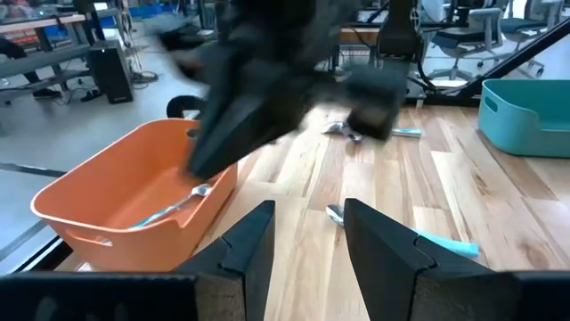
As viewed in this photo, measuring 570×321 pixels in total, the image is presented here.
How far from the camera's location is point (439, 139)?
491 millimetres

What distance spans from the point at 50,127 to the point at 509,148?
3484mm

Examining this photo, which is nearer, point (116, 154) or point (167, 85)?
point (116, 154)

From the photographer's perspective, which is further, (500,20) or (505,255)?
(500,20)

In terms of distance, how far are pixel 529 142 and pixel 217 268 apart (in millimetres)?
515

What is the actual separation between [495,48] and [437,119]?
3103 mm

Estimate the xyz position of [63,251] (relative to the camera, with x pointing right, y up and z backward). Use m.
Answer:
(-0.240, -0.095, -0.307)

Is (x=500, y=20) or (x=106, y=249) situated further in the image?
(x=500, y=20)

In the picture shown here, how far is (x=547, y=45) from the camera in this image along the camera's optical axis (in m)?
0.521

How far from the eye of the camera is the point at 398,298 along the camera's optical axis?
2.64 inches

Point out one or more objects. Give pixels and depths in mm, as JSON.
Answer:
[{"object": "silver spoon", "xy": [182, 201], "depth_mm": 369}]

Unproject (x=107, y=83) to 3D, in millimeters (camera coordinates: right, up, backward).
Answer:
(-1943, 861, -3095)

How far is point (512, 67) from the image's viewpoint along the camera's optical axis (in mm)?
551

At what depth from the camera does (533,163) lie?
41.9 cm

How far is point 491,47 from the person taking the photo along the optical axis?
9.059 ft

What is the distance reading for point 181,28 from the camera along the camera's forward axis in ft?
0.634

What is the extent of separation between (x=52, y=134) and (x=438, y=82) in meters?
3.148

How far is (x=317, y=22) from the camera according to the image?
0.186m
